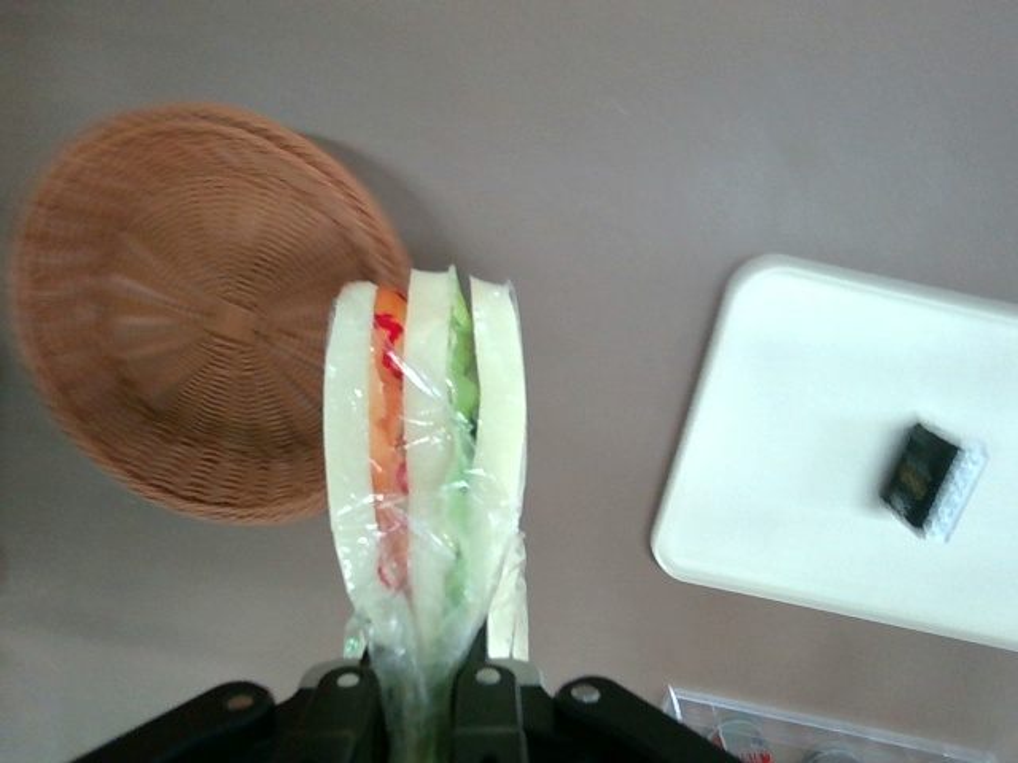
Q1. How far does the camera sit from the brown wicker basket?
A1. 45.8 centimeters

